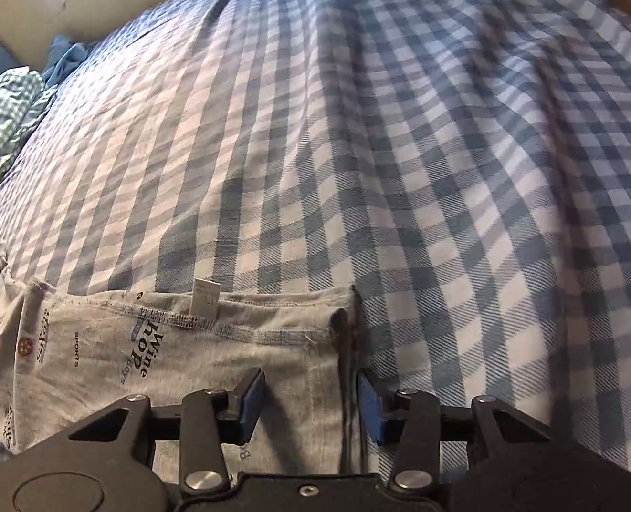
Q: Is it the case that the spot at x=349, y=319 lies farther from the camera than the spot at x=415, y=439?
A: yes
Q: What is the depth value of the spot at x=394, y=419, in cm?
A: I'd say 8.6cm.
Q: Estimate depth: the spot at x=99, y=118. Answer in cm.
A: I'd estimate 45.4cm.
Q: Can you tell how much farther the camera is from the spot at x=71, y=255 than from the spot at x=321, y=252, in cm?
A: About 10.5cm.
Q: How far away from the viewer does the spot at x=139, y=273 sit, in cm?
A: 23.8cm or so.
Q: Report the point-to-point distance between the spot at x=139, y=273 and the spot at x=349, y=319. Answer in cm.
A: Just about 16.5cm.
